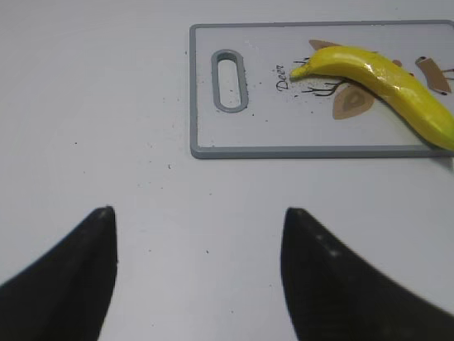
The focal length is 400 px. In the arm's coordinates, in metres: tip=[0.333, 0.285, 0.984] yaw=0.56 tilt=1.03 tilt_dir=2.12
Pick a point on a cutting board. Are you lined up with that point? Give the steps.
Cutting board: pixel (255, 146)
Where the gripper would land if lowered straight down: below the picture
Offset right in the picture ≈ 0.070 m
Offset up in the picture ≈ 0.203 m
Picture right, in the arm's axes = (cos(yaw), sin(yaw)) = (cos(0.56), sin(0.56)) = (0.847, 0.531)
Picture up, in the arm's axes = (-sin(yaw), cos(yaw)) = (-0.531, 0.847)
Move = offset right × picture right + offset up × picture up = 0.070 × (0.847, 0.531) + 0.203 × (-0.531, 0.847) = (-0.049, 0.209) m
Target = tip + move = (0.333, 0.285) + (-0.049, 0.209) = (0.284, 0.494) m
Length of the move = √((-0.049)² + 0.209²) = 0.215 m
Lined up (within 0.02 m)? 0.215 ≥ 0.02, so no
